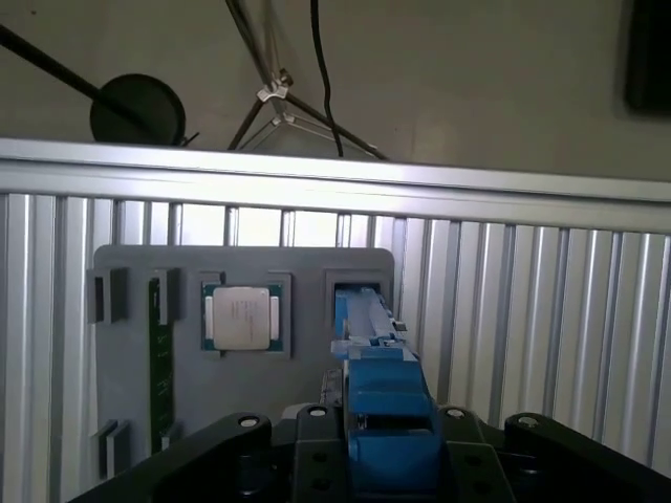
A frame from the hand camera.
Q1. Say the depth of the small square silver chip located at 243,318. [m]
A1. Looks like 0.273 m.

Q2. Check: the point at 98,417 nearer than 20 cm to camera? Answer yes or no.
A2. No

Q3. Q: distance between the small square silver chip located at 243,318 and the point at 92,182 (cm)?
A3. 14.3 cm

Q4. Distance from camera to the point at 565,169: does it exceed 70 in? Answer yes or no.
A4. No

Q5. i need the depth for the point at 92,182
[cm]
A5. The depth is 28.7 cm.

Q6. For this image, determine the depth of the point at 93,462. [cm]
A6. 26.0 cm, roughly.

